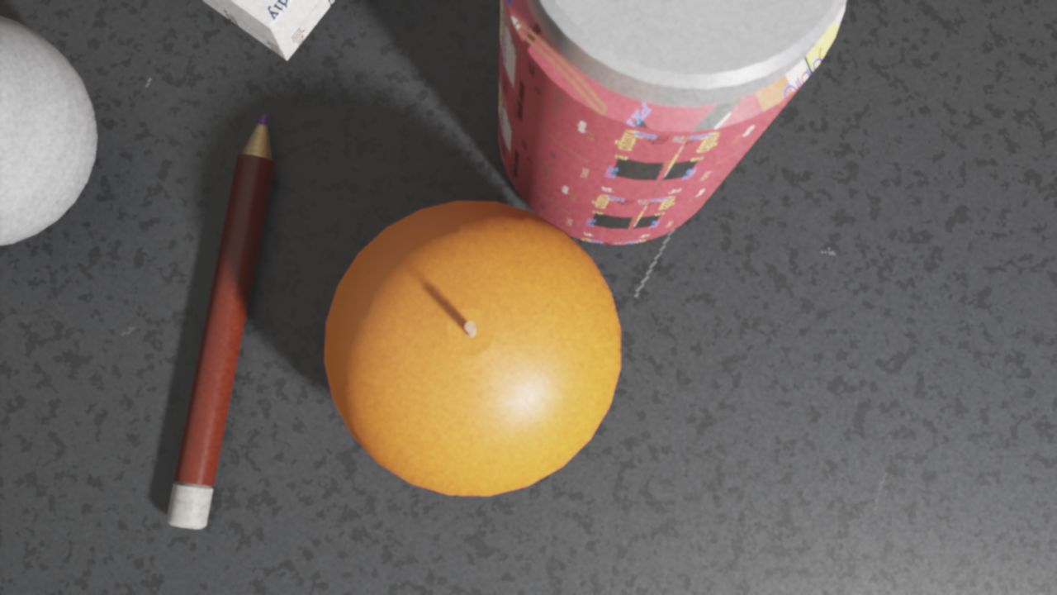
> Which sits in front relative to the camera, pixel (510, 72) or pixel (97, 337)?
Pixel (510, 72)
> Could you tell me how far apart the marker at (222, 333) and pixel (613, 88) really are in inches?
6.5 inches
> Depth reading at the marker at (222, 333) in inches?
12.9 inches
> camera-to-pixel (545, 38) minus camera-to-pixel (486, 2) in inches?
-5.3 inches
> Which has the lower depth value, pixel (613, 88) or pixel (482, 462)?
Pixel (613, 88)
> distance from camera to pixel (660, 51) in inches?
8.1 inches
